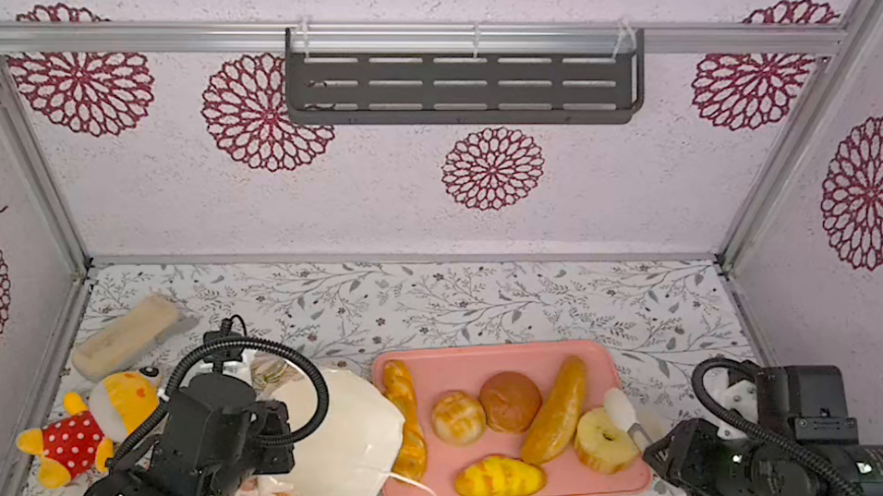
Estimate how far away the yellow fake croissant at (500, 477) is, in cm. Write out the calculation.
Edges: (455, 477), (546, 477)
Actual size ≈ 12.3 cm
Apparent size = 546 − 455 = 91 px
Focal length ≈ 690 px
Distance from the camera = focal length × actual size / apparent size = 690 × 12.3 / 91 = 93.3 cm
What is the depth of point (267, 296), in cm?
119.2
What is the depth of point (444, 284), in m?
1.211
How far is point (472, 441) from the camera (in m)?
0.989
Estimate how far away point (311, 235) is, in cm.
125.1
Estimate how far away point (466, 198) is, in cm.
119.8
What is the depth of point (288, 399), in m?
0.862
